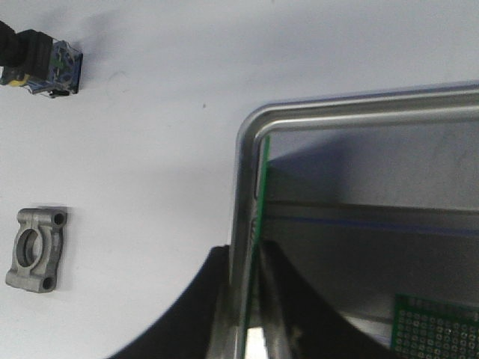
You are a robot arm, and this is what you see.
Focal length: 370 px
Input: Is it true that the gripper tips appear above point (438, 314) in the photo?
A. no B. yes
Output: B.
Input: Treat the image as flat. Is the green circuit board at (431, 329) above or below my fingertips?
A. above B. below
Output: B.
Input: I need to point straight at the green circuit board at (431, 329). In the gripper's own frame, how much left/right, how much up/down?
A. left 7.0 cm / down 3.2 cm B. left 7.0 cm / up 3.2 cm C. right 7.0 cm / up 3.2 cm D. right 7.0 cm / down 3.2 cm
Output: D.
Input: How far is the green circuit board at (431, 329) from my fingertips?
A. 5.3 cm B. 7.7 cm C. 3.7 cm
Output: B.
